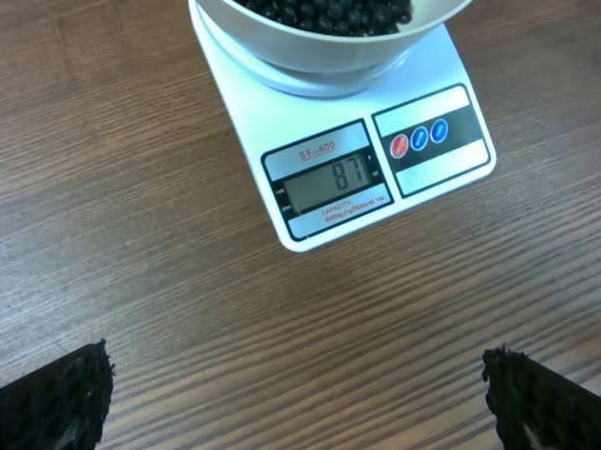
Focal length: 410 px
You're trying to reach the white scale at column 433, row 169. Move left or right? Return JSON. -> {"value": "right"}
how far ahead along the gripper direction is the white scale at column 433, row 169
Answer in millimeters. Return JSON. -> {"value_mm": 174}
